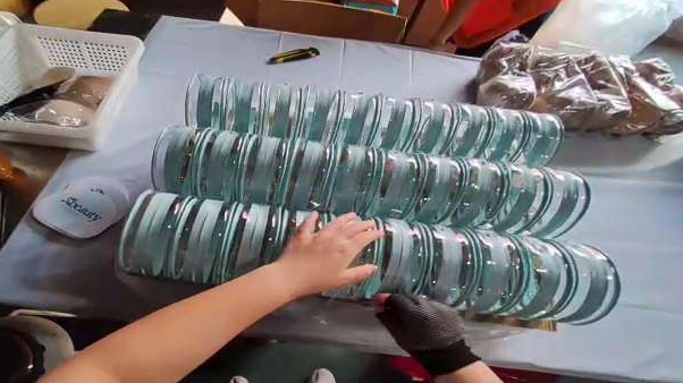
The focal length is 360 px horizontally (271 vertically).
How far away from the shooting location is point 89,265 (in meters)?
0.61

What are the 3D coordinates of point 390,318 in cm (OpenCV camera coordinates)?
(5.8, 20.6, 42.4)

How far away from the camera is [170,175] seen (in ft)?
1.69

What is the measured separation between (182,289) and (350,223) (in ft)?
0.94

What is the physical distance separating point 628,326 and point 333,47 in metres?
1.23

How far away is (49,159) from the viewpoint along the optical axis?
777 millimetres

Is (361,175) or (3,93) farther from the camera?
(3,93)

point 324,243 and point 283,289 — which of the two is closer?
point 283,289

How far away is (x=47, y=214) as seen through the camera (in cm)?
63.5

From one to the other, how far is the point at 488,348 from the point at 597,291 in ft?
0.88

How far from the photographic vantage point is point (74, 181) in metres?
0.70

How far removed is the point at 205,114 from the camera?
61.5 centimetres

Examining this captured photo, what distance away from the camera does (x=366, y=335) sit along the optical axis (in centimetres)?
53.6

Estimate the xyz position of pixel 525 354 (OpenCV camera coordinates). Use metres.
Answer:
(0.366, 0.436, 0.727)

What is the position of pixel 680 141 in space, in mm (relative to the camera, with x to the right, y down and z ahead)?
(939, -170, 1216)

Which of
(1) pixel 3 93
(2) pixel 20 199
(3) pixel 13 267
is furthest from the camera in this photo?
(1) pixel 3 93

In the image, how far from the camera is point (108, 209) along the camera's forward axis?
0.66m

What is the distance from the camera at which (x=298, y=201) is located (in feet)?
1.75

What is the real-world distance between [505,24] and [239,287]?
1.61 meters

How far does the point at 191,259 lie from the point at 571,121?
1.07m

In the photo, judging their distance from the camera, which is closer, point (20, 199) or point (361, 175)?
point (361, 175)

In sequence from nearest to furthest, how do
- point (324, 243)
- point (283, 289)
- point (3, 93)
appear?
point (283, 289), point (324, 243), point (3, 93)

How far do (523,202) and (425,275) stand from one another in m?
0.24
